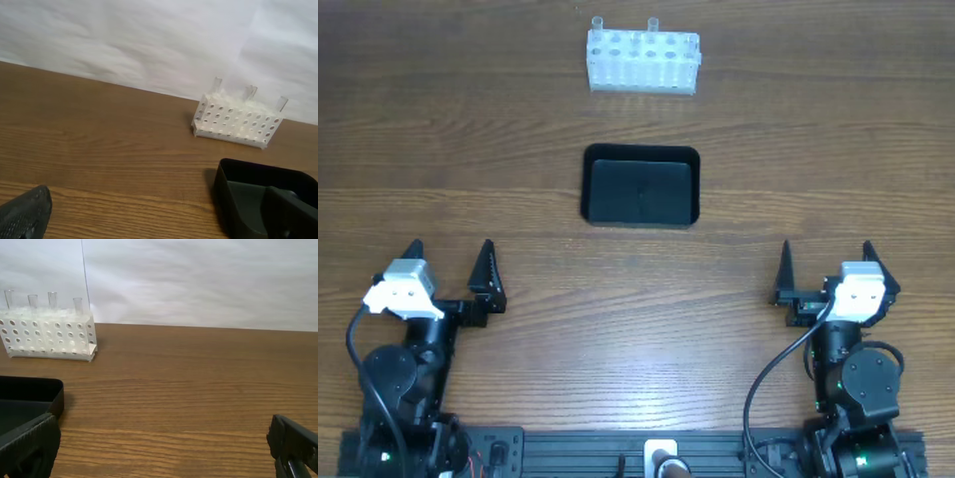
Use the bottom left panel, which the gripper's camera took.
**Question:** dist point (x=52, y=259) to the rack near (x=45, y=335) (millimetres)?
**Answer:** 247

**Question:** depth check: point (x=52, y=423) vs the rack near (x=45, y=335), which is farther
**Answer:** rack near (x=45, y=335)

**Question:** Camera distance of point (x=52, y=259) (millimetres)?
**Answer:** 548

